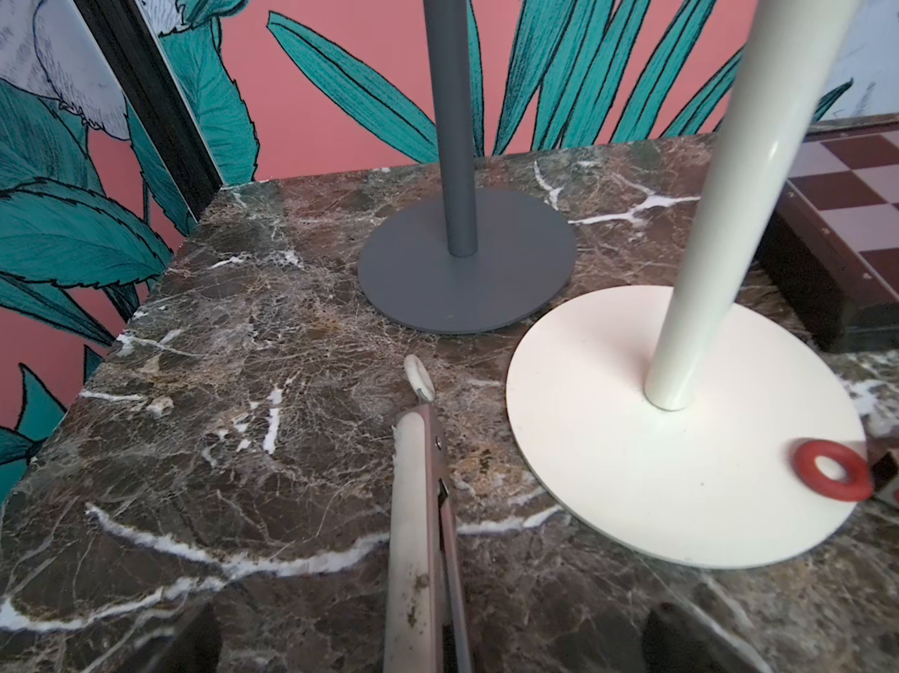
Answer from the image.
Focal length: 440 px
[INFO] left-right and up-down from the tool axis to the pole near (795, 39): 3 in to the right; 4 in up
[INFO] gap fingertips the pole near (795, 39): 6 in
